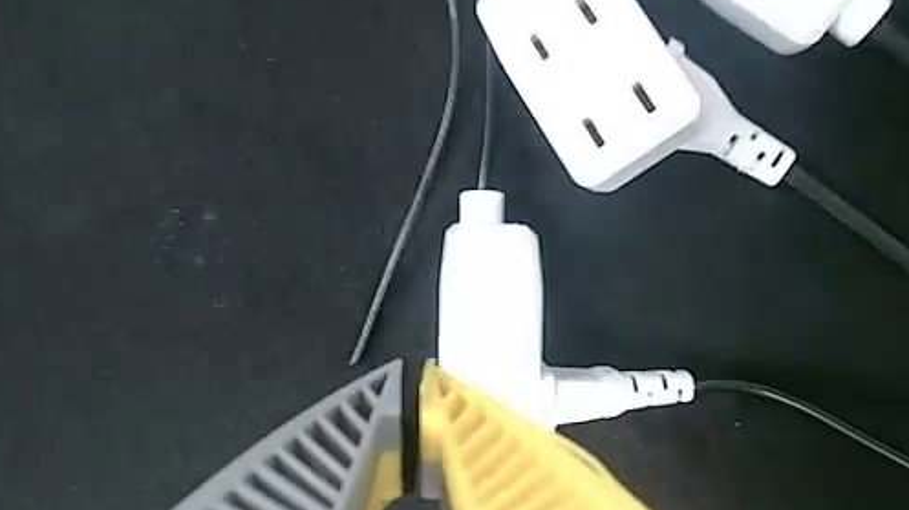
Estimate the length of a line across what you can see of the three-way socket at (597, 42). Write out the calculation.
Real size ≈ 2.9 cm
Edges: (519, 94), (643, 12)
Size in the image = √((643 - 519)² + (94 - 12)²) = 149 px
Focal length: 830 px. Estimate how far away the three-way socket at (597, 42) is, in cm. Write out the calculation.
Distance from the camera = focal length · real size / size in the image = 830 · 2.9 / 149 = 16.2 cm
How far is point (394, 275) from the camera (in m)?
0.208
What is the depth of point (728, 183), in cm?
19.6
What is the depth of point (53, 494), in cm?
22.7
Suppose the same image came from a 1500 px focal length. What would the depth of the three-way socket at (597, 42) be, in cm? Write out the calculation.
Distance from the camera = focal length · real size / size in the image = 1500 · 2.9 / 149 = 29.2 cm
